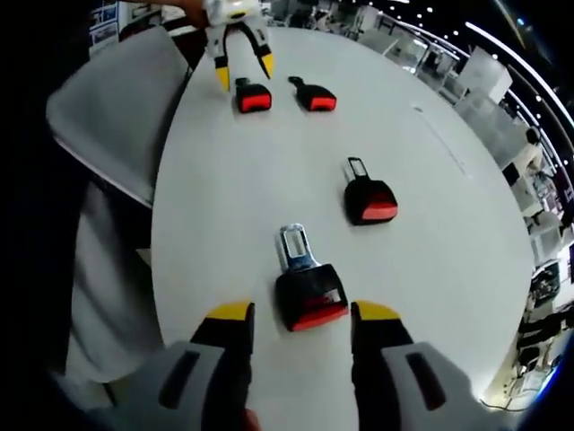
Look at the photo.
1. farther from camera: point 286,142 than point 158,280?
yes
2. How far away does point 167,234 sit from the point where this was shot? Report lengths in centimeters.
16 centimetres
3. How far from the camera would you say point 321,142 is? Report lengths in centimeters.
24 centimetres
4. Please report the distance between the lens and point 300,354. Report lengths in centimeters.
13 centimetres
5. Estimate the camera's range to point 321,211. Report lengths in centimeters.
19 centimetres
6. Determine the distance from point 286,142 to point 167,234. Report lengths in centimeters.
18 centimetres
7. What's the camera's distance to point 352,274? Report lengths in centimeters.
17 centimetres
